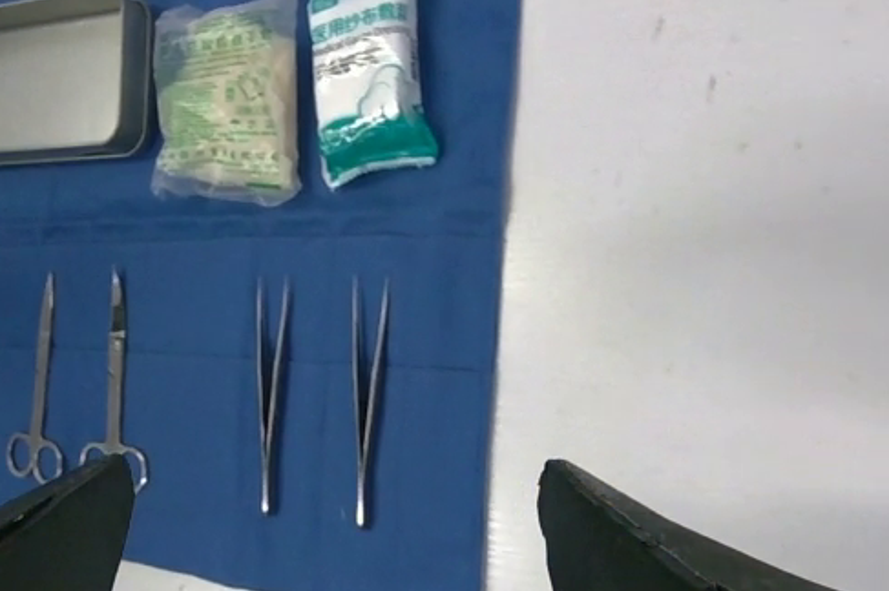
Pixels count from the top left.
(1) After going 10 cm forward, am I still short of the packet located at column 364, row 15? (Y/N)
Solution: Y
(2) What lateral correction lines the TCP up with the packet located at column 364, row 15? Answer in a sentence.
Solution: I need to move sideways to line up with the packet located at column 364, row 15, and the move is 0.7 cm right.
